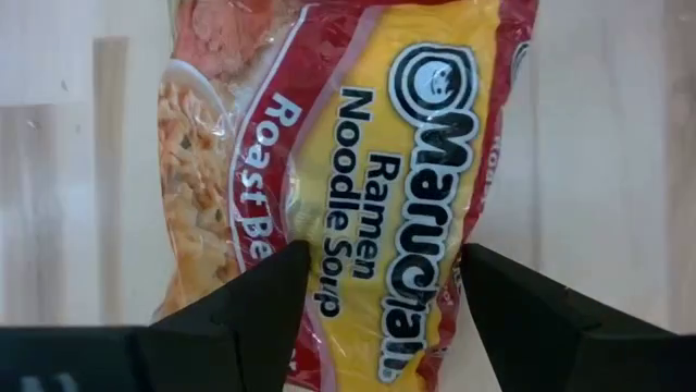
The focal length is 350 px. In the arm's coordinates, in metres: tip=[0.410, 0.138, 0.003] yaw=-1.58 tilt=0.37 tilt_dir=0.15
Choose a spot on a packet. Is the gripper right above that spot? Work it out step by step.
Packet: pixel (332, 98)
Where the gripper would land: (385, 259)
Error right in the picture ≈ -0.014 m
Error up in the picture ≈ 0.045 m
Picture right, in the arm's axes = (cos(yaw), sin(yaw)) = (cos(-1.58), sin(-1.58)) = (-0.009, -1.000)
Picture up, in the arm's axes = (-sin(yaw), cos(yaw)) = (1.000, -0.009)
Move = error right * picture right + error up * picture up = -0.014 * (-0.009, -1.000) + 0.045 * (1.000, -0.009) = (0.045, 0.014) m
Goal = tip + move = (0.410, 0.138) + (0.045, 0.014) = (0.455, 0.152) m
Length of the move = sqrt(0.045^2 + 0.014^2) = 0.047 m
Lined up (within 0.02 m)? 0.047 >= 0.02, so no
